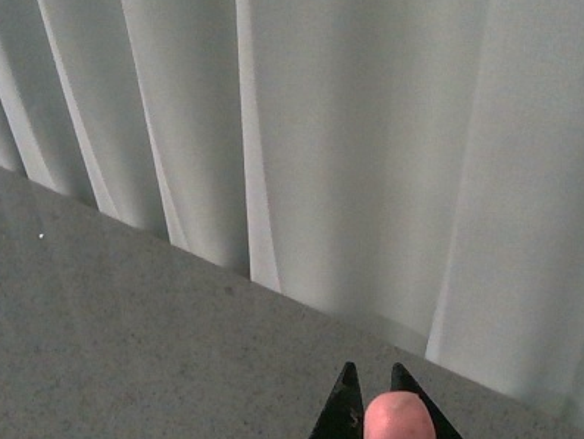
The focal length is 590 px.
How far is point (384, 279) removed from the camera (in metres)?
0.574

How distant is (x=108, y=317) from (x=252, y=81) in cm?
29.1

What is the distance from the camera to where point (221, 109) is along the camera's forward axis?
1.838 ft

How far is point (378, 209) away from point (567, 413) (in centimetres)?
24.1

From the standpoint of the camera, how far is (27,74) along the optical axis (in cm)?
73.2

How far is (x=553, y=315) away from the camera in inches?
17.51

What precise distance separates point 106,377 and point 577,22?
463 mm

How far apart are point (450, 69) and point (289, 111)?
141 millimetres

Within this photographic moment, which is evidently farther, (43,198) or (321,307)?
(43,198)

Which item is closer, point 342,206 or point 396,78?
point 396,78

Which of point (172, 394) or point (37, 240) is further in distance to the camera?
point (37, 240)

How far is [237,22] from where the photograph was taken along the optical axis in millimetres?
451

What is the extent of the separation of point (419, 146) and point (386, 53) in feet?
0.253

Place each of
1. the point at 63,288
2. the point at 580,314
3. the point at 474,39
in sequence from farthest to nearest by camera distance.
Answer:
the point at 63,288, the point at 580,314, the point at 474,39

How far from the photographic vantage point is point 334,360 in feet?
1.745

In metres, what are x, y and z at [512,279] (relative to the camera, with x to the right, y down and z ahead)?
(0.165, 0.045, 0.431)

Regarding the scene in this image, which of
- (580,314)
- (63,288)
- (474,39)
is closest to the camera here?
(474,39)

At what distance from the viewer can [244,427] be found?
0.472 meters

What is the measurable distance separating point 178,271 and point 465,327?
0.330 m

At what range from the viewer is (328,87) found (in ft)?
1.531

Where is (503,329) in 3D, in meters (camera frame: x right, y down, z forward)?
(0.170, 0.088, 0.460)

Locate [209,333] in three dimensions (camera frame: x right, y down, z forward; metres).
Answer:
(-0.081, 0.112, 0.574)

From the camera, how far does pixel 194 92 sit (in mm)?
554
